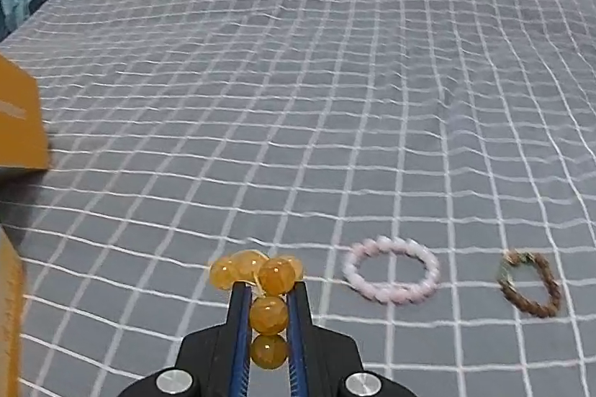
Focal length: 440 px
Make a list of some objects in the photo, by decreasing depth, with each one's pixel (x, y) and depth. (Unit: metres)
1. brown bead bracelet: [510, 259]; 0.328 m
2. pink bead bracelet: [384, 293]; 0.318 m

